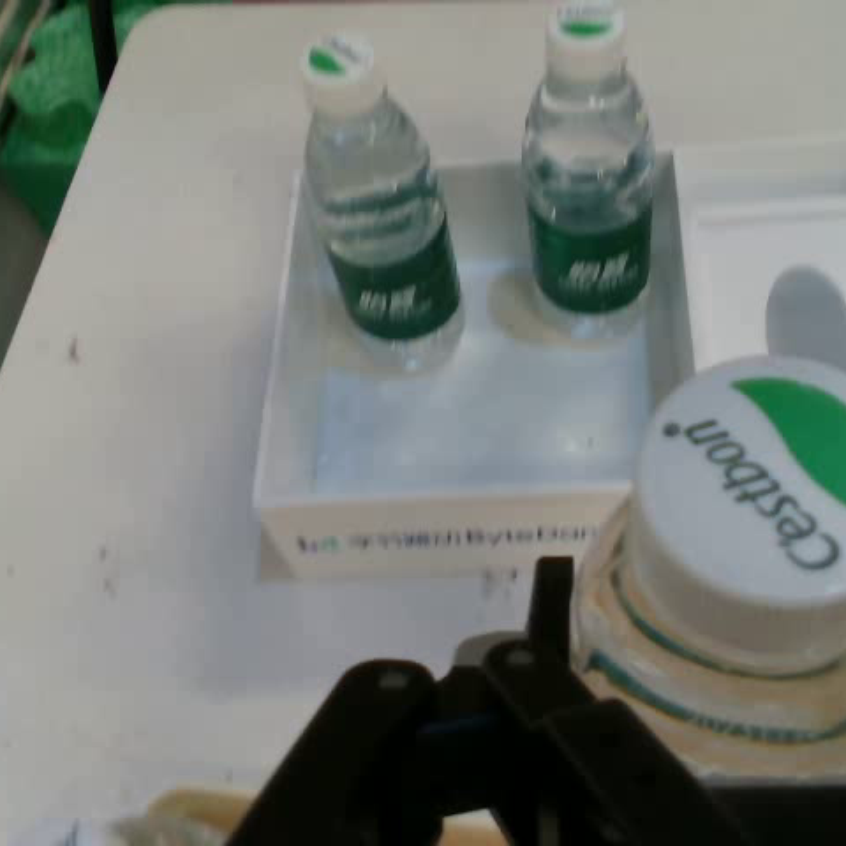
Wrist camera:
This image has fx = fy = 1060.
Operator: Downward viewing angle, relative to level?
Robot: 56°
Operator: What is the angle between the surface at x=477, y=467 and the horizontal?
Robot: 1°
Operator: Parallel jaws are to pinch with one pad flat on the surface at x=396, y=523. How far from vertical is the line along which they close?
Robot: 89°
